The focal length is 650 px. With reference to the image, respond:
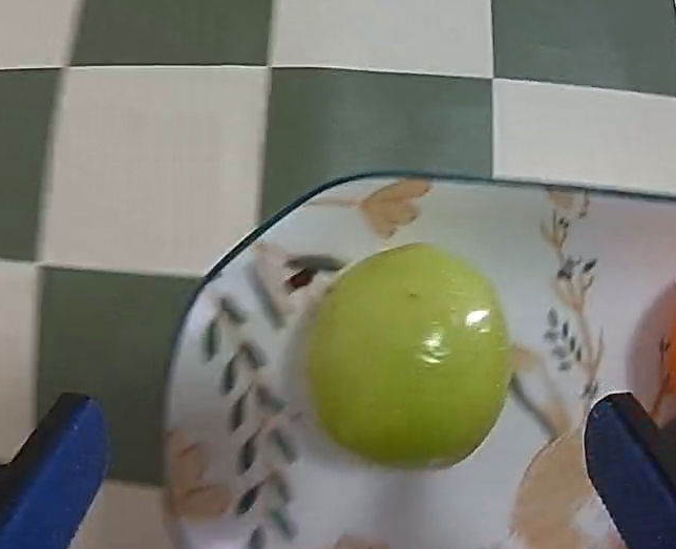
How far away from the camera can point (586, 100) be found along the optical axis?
21.9cm

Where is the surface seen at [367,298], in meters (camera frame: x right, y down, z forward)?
(0.008, 0.006, 0.166)

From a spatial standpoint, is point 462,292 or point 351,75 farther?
point 351,75

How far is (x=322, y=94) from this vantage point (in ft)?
0.72

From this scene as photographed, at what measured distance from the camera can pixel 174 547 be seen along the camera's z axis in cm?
21.1

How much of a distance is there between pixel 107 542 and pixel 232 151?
15.0cm

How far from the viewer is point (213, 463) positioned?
0.631ft

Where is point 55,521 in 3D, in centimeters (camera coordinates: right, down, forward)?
(-4.1, 3.7, 8.3)

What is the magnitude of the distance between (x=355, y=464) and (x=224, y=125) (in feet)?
0.41

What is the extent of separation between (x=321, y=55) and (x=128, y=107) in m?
0.07

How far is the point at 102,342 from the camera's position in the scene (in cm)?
21.7

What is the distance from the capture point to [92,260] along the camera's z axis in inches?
8.62

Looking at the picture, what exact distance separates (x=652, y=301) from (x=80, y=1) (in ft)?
0.80

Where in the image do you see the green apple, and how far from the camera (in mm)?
(406, 356), 158 mm

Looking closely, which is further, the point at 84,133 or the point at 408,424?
the point at 84,133

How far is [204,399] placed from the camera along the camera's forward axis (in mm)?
192

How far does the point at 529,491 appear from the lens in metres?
0.20

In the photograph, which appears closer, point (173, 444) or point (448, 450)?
point (448, 450)
